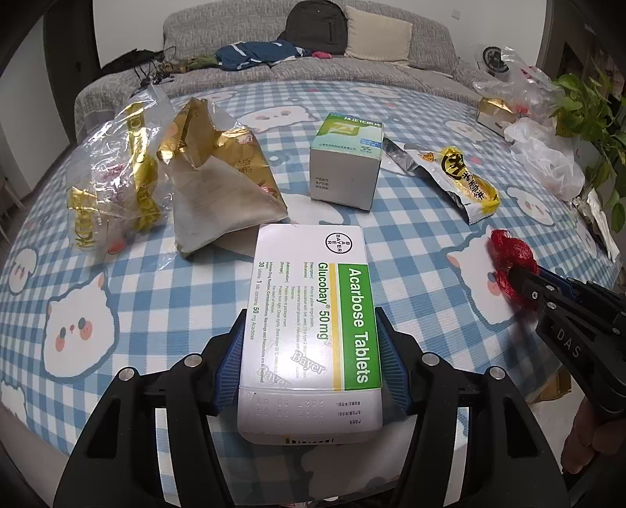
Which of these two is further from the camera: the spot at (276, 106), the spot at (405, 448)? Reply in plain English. The spot at (276, 106) is more distant.
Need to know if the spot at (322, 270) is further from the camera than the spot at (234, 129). no
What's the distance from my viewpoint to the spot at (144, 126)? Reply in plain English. Somewhere near 13.3 cm.
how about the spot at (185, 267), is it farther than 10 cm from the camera yes
